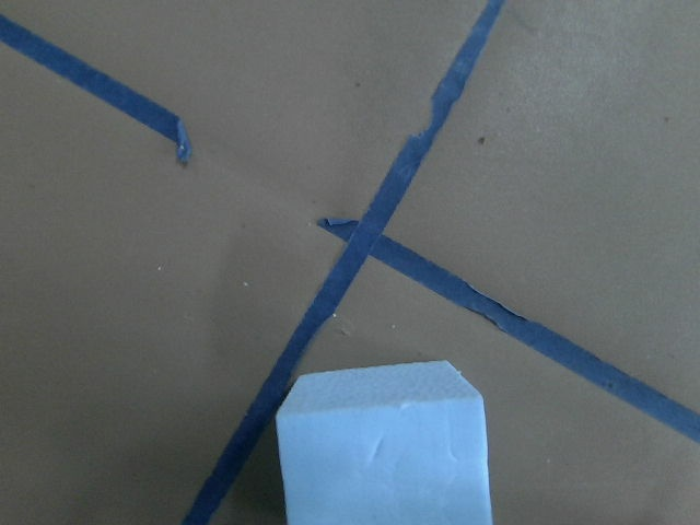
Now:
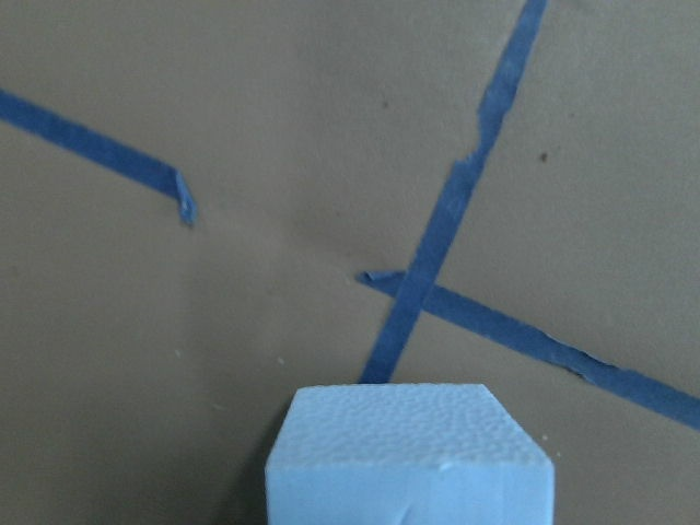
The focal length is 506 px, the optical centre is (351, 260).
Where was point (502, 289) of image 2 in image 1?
[437, 244]
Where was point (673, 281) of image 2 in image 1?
[578, 253]
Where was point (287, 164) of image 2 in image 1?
[272, 123]
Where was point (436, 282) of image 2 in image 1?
[383, 233]
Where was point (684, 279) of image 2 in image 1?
[587, 252]
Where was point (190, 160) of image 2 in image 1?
[193, 111]
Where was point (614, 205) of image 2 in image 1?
[535, 185]
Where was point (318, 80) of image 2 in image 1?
[306, 59]
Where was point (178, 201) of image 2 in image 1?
[177, 144]
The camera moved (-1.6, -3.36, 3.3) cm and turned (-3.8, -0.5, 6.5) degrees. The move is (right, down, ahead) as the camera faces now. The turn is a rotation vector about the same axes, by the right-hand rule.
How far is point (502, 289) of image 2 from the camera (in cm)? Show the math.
In image 1: (437, 244)
Lens distortion: small
Corrected for the turn = (437, 244) rotated by (3.8, 0.5, -6.5) degrees = (438, 200)
Shift in y = 200 - 289 = -89 px
Pixels from centre = 200 - 260 = -60 px
Depth = (focal length * move down - pixels from centre * move ahead) / shift = (506 * (-3.36) - (-60) * 3.3) / (-89) = (-1700.16 - (-198)) / (-89) = -1502.16 / (-89) = 16.9 cm
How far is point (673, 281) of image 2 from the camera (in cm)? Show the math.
In image 1: (578, 253)
Lens distortion: small
Corrected for the turn = (578, 253) rotated by (3.8, 0.5, -6.5) degrees = (580, 193)
Shift in x = 580 - 673 = -93 px
Pixels from centre = 580 - 351 = 229 px
Depth = (focal length * move right - pixels from centre * move ahead) / shift = (506 * (-1.6) - 229 * 3.3) / (-93) = (-809.6 - 755.7) / (-93) = -1565.3 / (-93) = 16.8 cm
